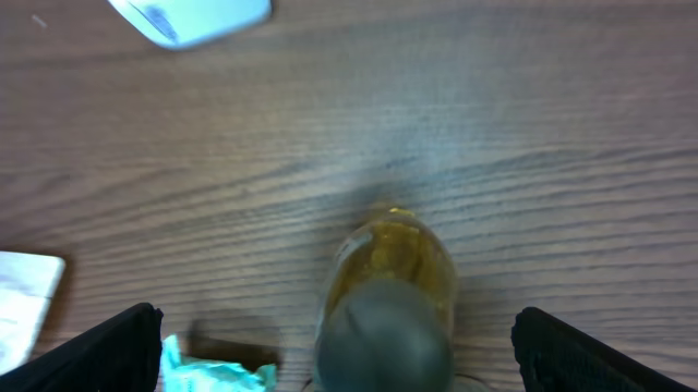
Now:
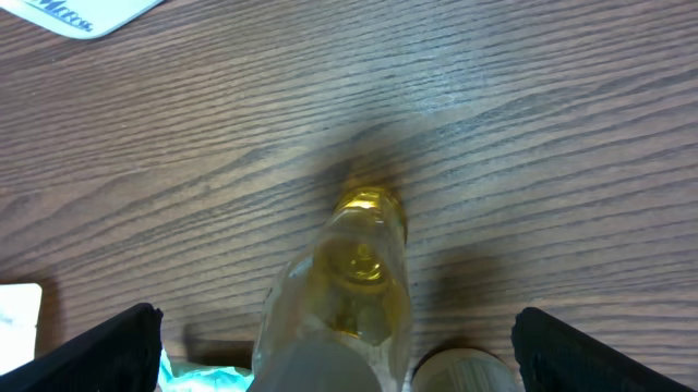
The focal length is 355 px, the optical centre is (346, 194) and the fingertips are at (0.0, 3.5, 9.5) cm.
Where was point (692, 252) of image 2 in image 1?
[672, 309]
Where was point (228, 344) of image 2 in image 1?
[231, 345]
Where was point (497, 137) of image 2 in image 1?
[511, 183]
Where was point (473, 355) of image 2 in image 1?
[472, 383]
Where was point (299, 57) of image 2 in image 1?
[349, 90]
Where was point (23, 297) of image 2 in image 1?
[40, 269]
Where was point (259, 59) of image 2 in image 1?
[314, 87]
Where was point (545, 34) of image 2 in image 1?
[559, 104]
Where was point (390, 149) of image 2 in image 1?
[417, 180]
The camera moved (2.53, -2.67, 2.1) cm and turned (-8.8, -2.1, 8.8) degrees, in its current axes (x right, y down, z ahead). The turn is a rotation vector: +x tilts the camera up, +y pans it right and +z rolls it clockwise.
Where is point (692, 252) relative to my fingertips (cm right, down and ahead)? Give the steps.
Match in image 1: (672, 309)
Lens distortion: small
With the camera's turn undone = (672, 309) rotated by (8.8, 2.1, -8.8) degrees = (697, 203)
Disparity in y = 203 - 252 = -49 px
Pixels from centre = 203 - 194 = 9 px
Depth = (focal length * move down - pixels from centre * move ahead) / disparity = (355 * (-2.67) - 9 * 2.1) / (-49) = (-947.85 - 18.9) / (-49) = -966.75 / (-49) = 19.7 cm
Right of the camera: about 19.5 cm
Down from the camera: about 3.3 cm
From the fingertips = (right, down, depth) - fingertips = (19.5, 3.3, 19.7) - (0.0, 3.5, 9.5) = (19.5, -0.2, 10.2) cm
Would the fingertips close on that exact spot? no
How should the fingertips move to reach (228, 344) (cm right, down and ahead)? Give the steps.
Match in image 1: (231, 345)
Lens distortion: small
With the camera's turn undone = (231, 345) rotated by (8.8, 2.1, -8.8) degrees = (270, 297)
Disparity in y = 297 - 344 = -47 px
Pixels from centre = 297 - 194 = 103 px
Depth = (focal length * move down - pixels from centre * move ahead) / disparity = (355 * (-2.67) - 103 * 2.1) / (-47) = (-947.85 - 216.3) / (-47) = -1164.15 / (-47) = 24.8 cm
Right of the camera: about -8.3 cm
Down from the camera: about 10.6 cm
From the fingertips = (right, down, depth) - fingertips = (-8.3, 10.6, 24.8) - (0.0, 3.5, 9.5) = (-8.3, 7.1, 15.3) cm
Would the fingertips close on that exact spot? no
